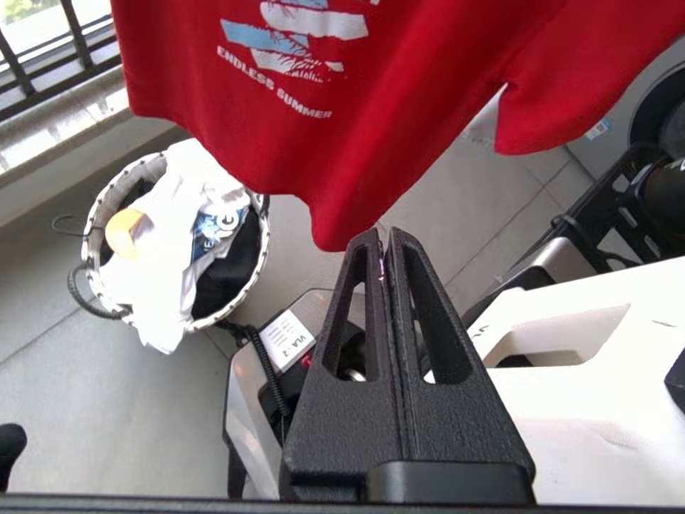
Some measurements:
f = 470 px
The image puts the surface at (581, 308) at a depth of 35 centimeters.
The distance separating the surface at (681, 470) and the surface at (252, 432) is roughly 77 centimeters.
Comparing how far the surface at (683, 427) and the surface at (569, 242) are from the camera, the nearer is the surface at (683, 427).
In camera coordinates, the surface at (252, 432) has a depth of 88 centimeters.
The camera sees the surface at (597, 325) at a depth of 34 centimeters.
